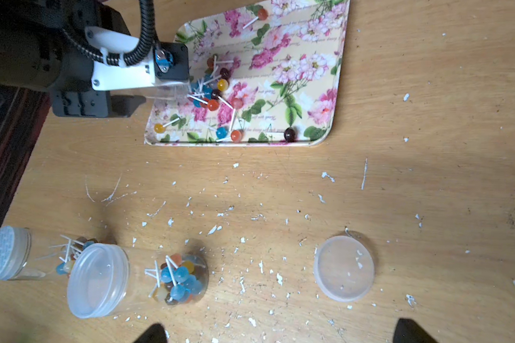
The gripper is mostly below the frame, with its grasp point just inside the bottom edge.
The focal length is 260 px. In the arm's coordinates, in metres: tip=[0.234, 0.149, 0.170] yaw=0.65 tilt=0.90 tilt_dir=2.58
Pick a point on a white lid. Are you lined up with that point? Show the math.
White lid: at (17, 253)
Going straight down, the gripper lands at: (349, 310)
Gap right in the image ≈ -0.328 m
Gap up in the image ≈ 0.047 m
Image right, in the arm's axes = (cos(yaw), sin(yaw)) = (cos(0.65), sin(0.65)) = (0.796, 0.605)
Image up, in the arm's axes = (-sin(yaw), cos(yaw)) = (-0.605, 0.796)
Move = gap right × image right + gap up × image up = -0.328 × (0.796, 0.605) + 0.047 × (-0.605, 0.796) = (-0.290, -0.161) m
New position = tip + move = (0.234, 0.149) + (-0.290, -0.161) = (-0.056, -0.012) m
Length of the move = √((-0.290)² + (-0.161)²) = 0.332 m
Lined up (within 0.02 m)? 0.332 ≥ 0.02, so no
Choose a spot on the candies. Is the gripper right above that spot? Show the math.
Candies: at (213, 94)
Going straight down, the gripper lands at: (349, 310)
Gap right in the image ≈ -0.167 m
Gap up in the image ≈ 0.263 m
Image right, in the arm's axes = (cos(yaw), sin(yaw)) = (cos(0.65), sin(0.65)) = (0.796, 0.605)
Image up, in the arm's axes = (-sin(yaw), cos(yaw)) = (-0.605, 0.796)
Move = gap right × image right + gap up × image up = -0.167 × (0.796, 0.605) + 0.263 × (-0.605, 0.796) = (-0.292, 0.108) m
New position = tip + move = (0.234, 0.149) + (-0.292, 0.108) = (-0.058, 0.257) m
Length of the move = √((-0.292)² + 0.108²) = 0.311 m
Lined up (within 0.02 m)? 0.311 ≥ 0.02, so no
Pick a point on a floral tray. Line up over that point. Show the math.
Floral tray: at (305, 51)
Going straight down, the gripper lands at: (349, 310)
Gap right in the image ≈ -0.029 m
Gap up in the image ≈ 0.284 m
Image right, in the arm's axes = (cos(yaw), sin(yaw)) = (cos(0.65), sin(0.65)) = (0.796, 0.605)
Image up, in the arm's axes = (-sin(yaw), cos(yaw)) = (-0.605, 0.796)
Move = gap right × image right + gap up × image up = -0.029 × (0.796, 0.605) + 0.284 × (-0.605, 0.796) = (-0.195, 0.209) m
New position = tip + move = (0.234, 0.149) + (-0.195, 0.209) = (0.039, 0.358) m
Length of the move = √((-0.195)² + 0.209²) = 0.286 m
Lined up before the move (within 0.02 m)? 0.286 ≥ 0.02, so no
